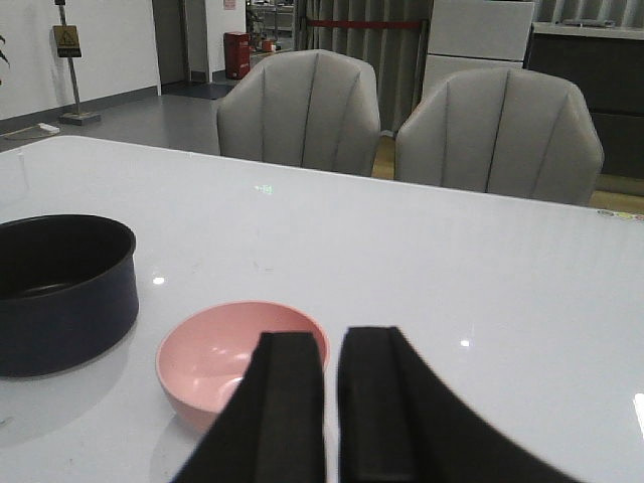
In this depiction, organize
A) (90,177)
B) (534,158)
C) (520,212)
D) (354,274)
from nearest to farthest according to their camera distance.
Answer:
(354,274) < (520,212) < (90,177) < (534,158)

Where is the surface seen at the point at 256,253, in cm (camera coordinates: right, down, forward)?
(-8.4, 3.1, 66.1)

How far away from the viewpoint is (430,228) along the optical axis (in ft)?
2.461

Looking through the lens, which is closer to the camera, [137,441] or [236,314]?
[137,441]

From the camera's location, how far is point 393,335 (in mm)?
107

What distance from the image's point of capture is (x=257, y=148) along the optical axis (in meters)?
1.443

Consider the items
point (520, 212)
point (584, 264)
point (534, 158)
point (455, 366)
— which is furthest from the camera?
point (534, 158)

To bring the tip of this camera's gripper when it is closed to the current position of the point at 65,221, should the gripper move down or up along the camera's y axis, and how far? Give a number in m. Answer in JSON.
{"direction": "up", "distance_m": 0.041}

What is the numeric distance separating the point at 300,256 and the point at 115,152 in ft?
1.907

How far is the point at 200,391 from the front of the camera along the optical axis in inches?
16.25

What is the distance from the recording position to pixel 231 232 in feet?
2.343

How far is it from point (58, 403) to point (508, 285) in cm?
49.6

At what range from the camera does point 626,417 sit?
0.425 m

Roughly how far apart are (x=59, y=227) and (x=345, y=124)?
0.921 meters

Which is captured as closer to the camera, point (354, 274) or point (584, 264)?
point (354, 274)

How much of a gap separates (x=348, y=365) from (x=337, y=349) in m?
0.402

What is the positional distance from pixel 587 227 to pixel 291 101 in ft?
2.930

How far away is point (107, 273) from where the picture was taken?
43.6cm

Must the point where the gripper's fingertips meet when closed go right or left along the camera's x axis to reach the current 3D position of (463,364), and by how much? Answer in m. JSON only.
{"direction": "right", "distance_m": 0.135}

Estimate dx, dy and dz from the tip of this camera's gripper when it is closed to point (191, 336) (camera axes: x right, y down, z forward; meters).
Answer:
(-0.112, 0.059, 0.309)

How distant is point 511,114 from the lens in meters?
1.235

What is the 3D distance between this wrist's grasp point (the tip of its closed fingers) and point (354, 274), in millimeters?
508

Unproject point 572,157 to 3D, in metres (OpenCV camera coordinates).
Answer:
(0.571, -0.164, 1.129)

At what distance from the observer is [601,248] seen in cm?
71.2

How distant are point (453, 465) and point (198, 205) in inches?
30.12

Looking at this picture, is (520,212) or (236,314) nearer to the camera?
(236,314)

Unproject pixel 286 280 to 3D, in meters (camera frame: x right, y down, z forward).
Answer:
(-0.040, 0.061, 0.603)
